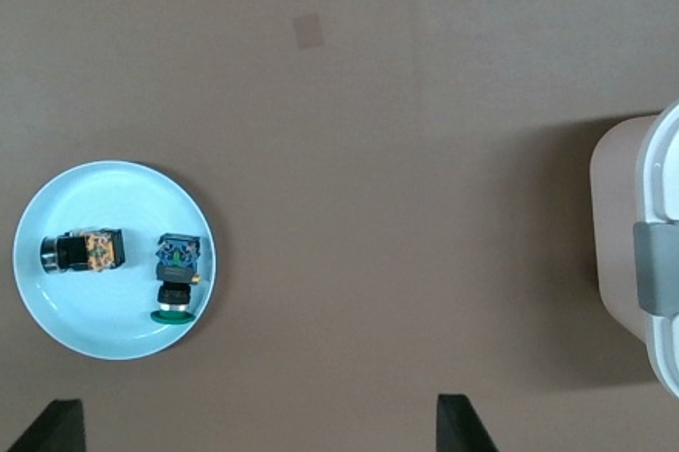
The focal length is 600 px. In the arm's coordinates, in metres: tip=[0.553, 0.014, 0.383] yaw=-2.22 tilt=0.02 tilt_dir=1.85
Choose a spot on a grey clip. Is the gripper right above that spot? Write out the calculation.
Grey clip: at (665, 268)
Going straight down, the gripper lands at: (296, 206)
Error right in the picture: about 0.255 m
Error up in the picture: about -0.024 m
Picture right, in the arm's axes = (cos(yaw), sin(yaw)) = (cos(-2.22), sin(-2.22)) = (-0.605, -0.797)
Picture up, in the arm's axes = (-sin(yaw), cos(yaw)) = (0.797, -0.605)
Move = error right * picture right + error up * picture up = 0.255 * (-0.605, -0.797) + (-0.024) * (0.797, -0.605) = (-0.173, -0.189) m
New position = tip + move = (0.553, 0.014) + (-0.173, -0.189) = (0.380, -0.175) m
Length of the move = sqrt((-0.173)^2 + (-0.189)^2) = 0.256 m
Lined up (within 0.02 m)? 0.256 >= 0.02, so no
